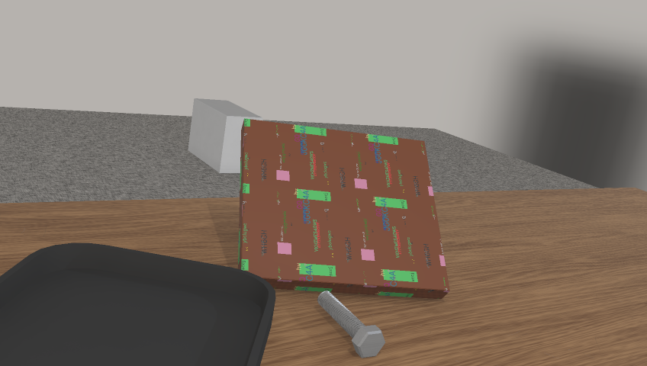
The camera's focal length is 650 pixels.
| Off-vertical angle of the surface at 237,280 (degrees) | 0° |
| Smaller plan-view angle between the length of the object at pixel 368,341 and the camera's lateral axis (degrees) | 62° |
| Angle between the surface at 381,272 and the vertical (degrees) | 50° |
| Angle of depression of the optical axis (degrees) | 15° |
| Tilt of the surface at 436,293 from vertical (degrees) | 40° |
